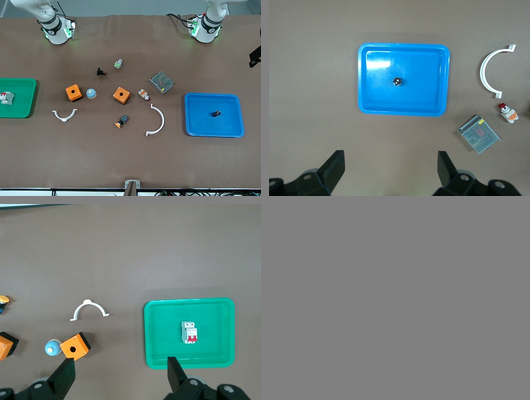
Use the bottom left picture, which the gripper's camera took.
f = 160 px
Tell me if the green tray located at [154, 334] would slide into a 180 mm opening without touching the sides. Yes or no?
No.
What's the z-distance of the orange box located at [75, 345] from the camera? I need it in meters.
~0.564 m.
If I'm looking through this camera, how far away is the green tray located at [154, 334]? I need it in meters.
~0.616 m.
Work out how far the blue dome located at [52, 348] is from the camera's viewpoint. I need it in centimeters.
~59.4 cm.
